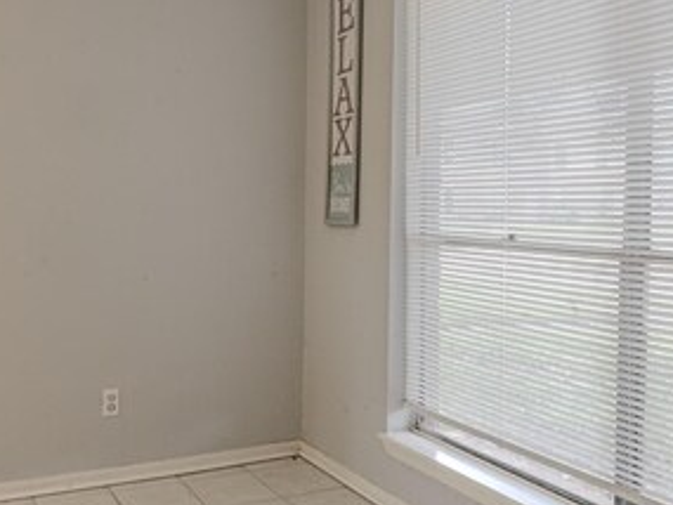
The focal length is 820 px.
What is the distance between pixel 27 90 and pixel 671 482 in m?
2.68

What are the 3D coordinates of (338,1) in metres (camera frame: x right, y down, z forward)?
(0.00, -1.07, 3.54)

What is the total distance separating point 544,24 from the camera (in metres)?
2.48

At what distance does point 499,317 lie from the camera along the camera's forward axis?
268 cm

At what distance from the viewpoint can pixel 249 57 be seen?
12.1 feet

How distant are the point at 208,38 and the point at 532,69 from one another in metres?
1.62

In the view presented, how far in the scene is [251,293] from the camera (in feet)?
12.2

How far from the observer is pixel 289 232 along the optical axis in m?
3.82

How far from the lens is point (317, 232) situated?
12.3 ft

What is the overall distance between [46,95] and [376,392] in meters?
1.80

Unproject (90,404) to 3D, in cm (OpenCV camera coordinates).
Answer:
(-105, 65, 339)

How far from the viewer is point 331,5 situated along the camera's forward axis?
3.59 metres

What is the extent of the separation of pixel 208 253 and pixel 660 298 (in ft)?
6.76

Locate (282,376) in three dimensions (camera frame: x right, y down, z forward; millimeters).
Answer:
(-262, 584, 3818)

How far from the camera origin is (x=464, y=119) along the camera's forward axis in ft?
9.32

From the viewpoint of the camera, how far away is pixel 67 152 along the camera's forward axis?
332cm

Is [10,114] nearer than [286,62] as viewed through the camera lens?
Yes

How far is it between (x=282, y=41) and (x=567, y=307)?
2000 mm

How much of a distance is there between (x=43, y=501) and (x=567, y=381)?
2.12 meters

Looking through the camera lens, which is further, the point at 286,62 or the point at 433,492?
the point at 286,62
